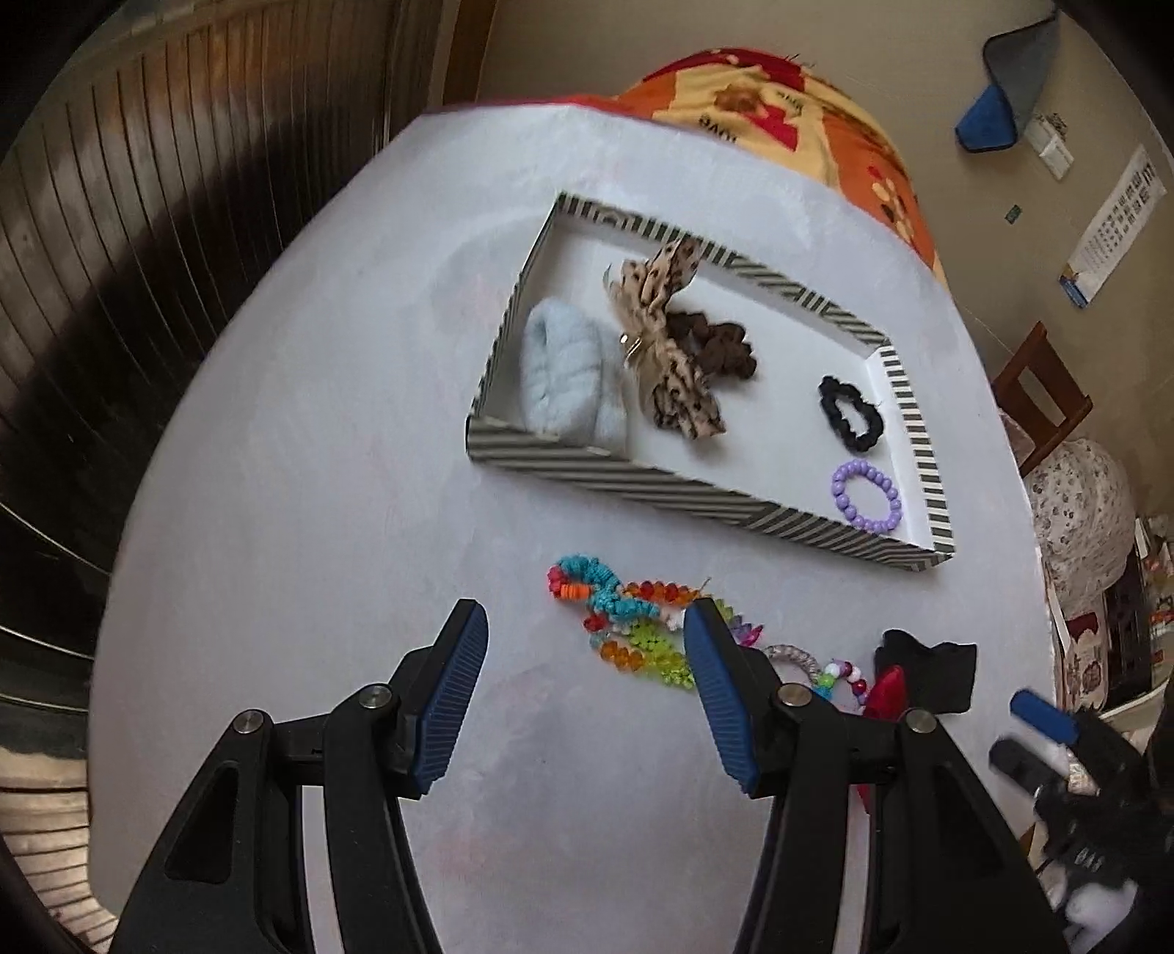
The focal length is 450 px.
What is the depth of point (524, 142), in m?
0.327
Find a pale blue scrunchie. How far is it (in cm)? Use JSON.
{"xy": [566, 382], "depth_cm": 19.9}
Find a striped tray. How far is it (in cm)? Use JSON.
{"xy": [661, 489], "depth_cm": 20.9}
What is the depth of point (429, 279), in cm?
25.6
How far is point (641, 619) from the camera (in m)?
0.196
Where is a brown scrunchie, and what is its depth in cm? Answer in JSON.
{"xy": [723, 342], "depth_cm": 26.4}
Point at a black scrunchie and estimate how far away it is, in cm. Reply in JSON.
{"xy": [848, 412], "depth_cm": 31.8}
